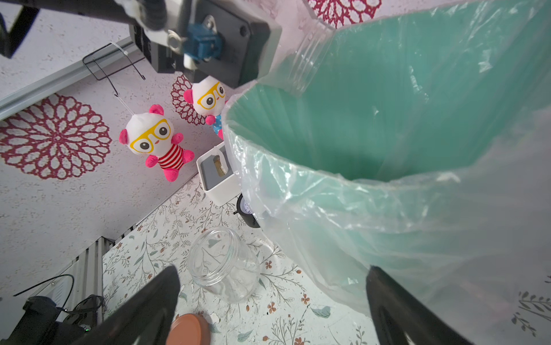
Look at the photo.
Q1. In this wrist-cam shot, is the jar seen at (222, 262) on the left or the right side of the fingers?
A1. Left.

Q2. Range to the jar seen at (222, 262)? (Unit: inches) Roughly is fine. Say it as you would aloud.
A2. Eleven inches.

